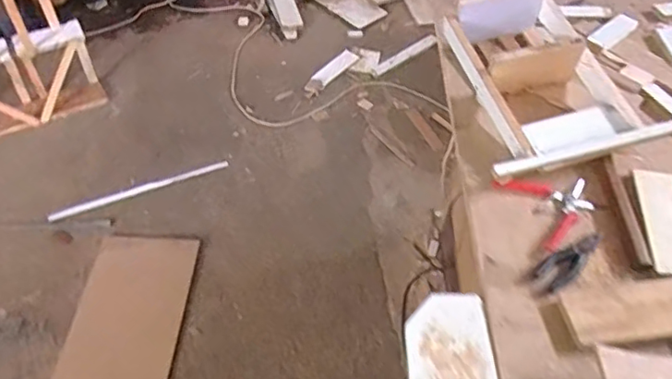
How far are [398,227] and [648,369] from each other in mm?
1136

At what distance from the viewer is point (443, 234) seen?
1794 millimetres

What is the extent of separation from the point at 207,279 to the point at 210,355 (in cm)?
24.6

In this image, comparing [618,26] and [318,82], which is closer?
[618,26]

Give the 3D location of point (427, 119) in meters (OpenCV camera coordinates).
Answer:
(0.357, -0.271, 2.243)

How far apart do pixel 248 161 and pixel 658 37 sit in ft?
4.172

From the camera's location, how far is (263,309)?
1653 mm

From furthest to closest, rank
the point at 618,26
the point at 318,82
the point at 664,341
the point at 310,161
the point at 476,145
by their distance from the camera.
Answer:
the point at 318,82 → the point at 310,161 → the point at 618,26 → the point at 476,145 → the point at 664,341

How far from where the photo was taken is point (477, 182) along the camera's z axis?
1005 millimetres

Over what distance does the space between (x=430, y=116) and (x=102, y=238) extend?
1.257 metres

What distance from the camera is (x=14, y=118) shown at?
2110mm

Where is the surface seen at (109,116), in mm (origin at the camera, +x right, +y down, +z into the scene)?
(-850, -275, 2164)

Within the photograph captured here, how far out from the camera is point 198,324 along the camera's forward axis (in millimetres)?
1585

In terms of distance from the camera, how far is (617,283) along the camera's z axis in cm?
84.7

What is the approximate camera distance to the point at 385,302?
1665 mm

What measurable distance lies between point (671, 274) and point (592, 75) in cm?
40.8

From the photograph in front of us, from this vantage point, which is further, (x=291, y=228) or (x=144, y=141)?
(x=144, y=141)

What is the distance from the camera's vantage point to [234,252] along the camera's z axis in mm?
1778

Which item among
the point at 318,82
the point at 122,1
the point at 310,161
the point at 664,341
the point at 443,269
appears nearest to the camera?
the point at 664,341

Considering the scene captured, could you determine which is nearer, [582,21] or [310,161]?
[582,21]

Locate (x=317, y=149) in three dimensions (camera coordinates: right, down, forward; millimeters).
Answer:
(-67, -142, 2046)

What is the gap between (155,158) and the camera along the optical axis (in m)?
2.016

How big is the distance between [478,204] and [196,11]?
205.0 centimetres
